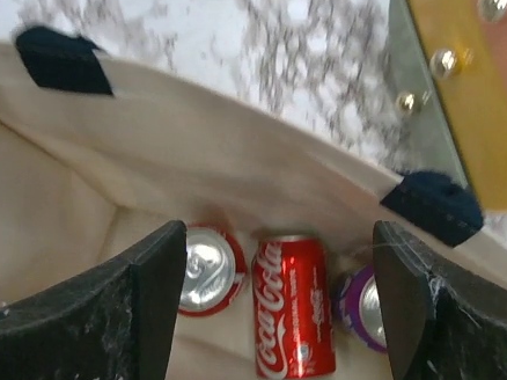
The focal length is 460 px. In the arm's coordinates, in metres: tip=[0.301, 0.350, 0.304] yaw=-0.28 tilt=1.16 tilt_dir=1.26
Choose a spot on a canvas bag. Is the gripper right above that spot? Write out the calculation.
Canvas bag: at (81, 147)
Where the gripper would land: (268, 271)
Offset right in the image ≈ -0.122 m
Offset up in the image ≈ 0.072 m
Image right, in the arm's axes = (cos(yaw), sin(yaw)) = (cos(-0.28), sin(-0.28)) = (0.961, -0.276)
Image up, in the arm's axes = (-sin(yaw), cos(yaw)) = (0.276, 0.961)
Move = offset right × image right + offset up × image up = -0.122 × (0.961, -0.276) + 0.072 × (0.276, 0.961) = (-0.097, 0.103) m
New position = tip + move = (0.301, 0.350) + (-0.097, 0.103) = (0.204, 0.453) m
Length of the move = √((-0.097)² + 0.103²) = 0.141 m
Lined up (within 0.02 m)? 0.141 ≥ 0.02, so no
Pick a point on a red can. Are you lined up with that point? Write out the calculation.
Red can: at (294, 350)
Where the gripper would land: (268, 271)
Offset right in the image ≈ 0.020 m
Offset up in the image ≈ -0.058 m
Image right, in the arm's axes = (cos(yaw), sin(yaw)) = (cos(-0.28), sin(-0.28)) = (0.961, -0.276)
Image up, in the arm's axes = (-sin(yaw), cos(yaw)) = (0.276, 0.961)
Move = offset right × image right + offset up × image up = 0.020 × (0.961, -0.276) + (-0.058) × (0.276, 0.961) = (0.003, -0.061) m
New position = tip + move = (0.301, 0.350) + (0.003, -0.061) = (0.304, 0.289) m
Length of the move = √(0.003² + (-0.061)²) = 0.061 m
Lined up (within 0.02 m)? 0.061 ≥ 0.02, so no
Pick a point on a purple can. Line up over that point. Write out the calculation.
Purple can: at (357, 298)
Where the gripper would land: (268, 271)
Offset right in the image ≈ 0.060 m
Offset up in the image ≈ -0.020 m
Image right, in the arm's axes = (cos(yaw), sin(yaw)) = (cos(-0.28), sin(-0.28)) = (0.961, -0.276)
Image up, in the arm's axes = (-sin(yaw), cos(yaw)) = (0.276, 0.961)
Move = offset right × image right + offset up × image up = 0.060 × (0.961, -0.276) + (-0.020) × (0.276, 0.961) = (0.052, -0.036) m
New position = tip + move = (0.301, 0.350) + (0.052, -0.036) = (0.353, 0.314) m
Length of the move = √(0.052² + (-0.036)²) = 0.063 m
Lined up before moving (within 0.02 m)? 0.063 ≥ 0.02, so no
